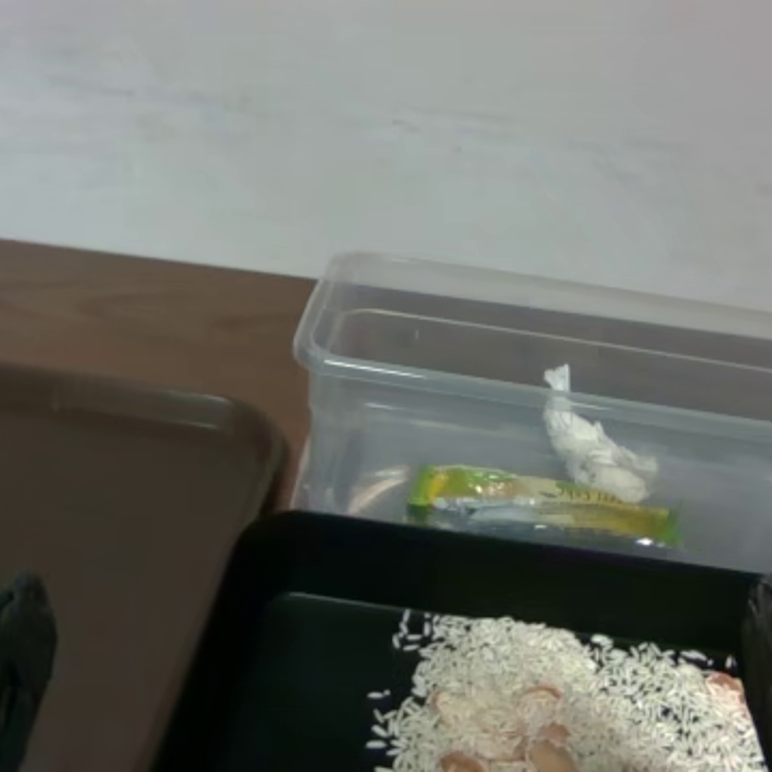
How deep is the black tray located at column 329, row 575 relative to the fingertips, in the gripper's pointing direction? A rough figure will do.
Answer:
about 17 centimetres
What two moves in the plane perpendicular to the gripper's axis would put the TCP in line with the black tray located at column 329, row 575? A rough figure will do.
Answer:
3 centimetres left / 13 centimetres down
